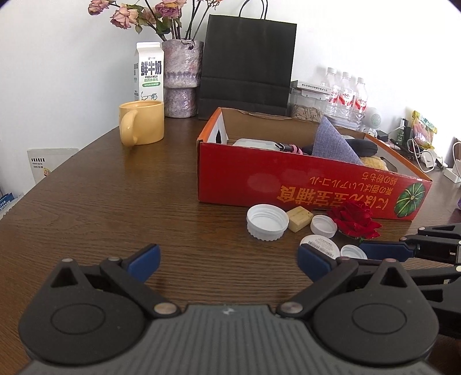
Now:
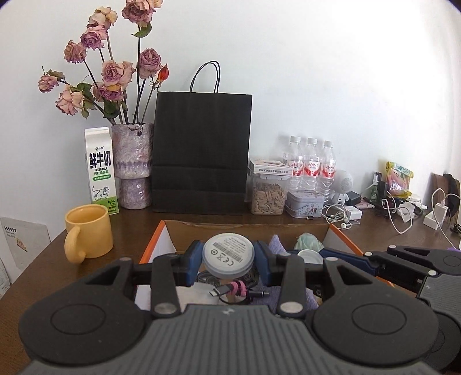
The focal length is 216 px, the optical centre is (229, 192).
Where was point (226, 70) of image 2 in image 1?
[271, 4]
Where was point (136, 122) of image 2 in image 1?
[188, 38]
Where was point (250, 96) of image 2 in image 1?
[295, 25]
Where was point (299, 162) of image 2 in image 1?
[335, 91]
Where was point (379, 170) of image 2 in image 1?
[406, 118]
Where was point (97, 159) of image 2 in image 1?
[148, 67]
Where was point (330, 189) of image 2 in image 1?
[361, 122]
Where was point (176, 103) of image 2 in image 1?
[226, 25]
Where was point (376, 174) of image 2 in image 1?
[403, 120]
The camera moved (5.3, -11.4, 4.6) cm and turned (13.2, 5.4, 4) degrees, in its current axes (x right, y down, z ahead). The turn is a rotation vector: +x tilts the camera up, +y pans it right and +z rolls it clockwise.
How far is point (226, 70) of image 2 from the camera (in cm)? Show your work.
In image 1: (271, 4)
Lens distortion: too large to triangulate
Depth ≈ 58.0 cm
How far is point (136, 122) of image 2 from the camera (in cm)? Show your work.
In image 1: (188, 38)
Lens distortion: too large to triangulate
Depth ≈ 50.0 cm
